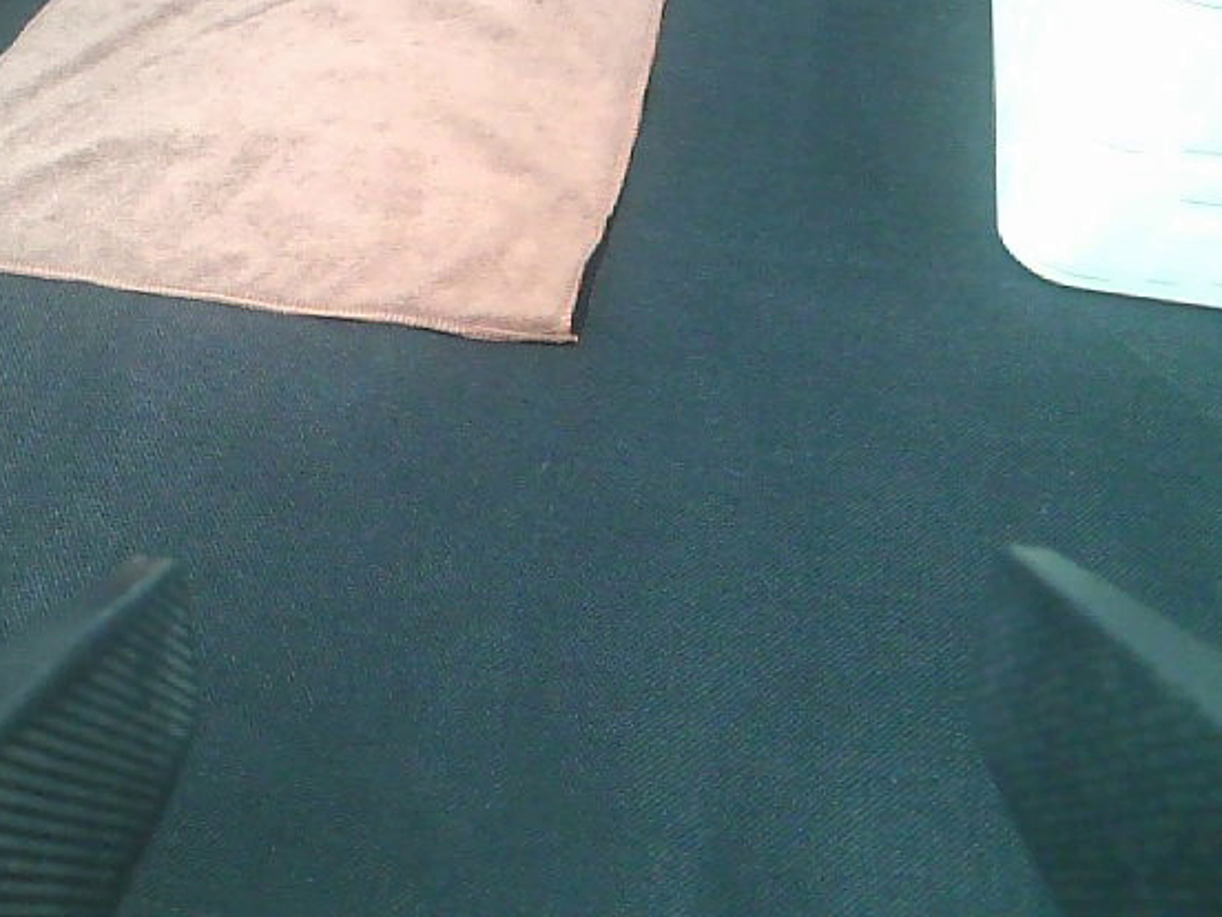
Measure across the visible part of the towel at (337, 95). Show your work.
True span ≈ 32.7 cm
Edge pixels: (4, 51), (634, 135)
Span in the image = √((634 - 4)² + (135 - 51)²) = 636 px
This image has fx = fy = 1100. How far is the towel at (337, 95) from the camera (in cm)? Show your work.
Depth = focal length · true span / span in the image = 1100 · 32.7 / 636 = 56.6 cm
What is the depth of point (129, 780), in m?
0.102
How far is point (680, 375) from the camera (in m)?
0.442
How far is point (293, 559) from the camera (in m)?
0.393
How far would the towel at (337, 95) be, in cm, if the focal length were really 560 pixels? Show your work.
Depth = focal length · true span / span in the image = 560 · 32.7 / 636 = 28.8 cm
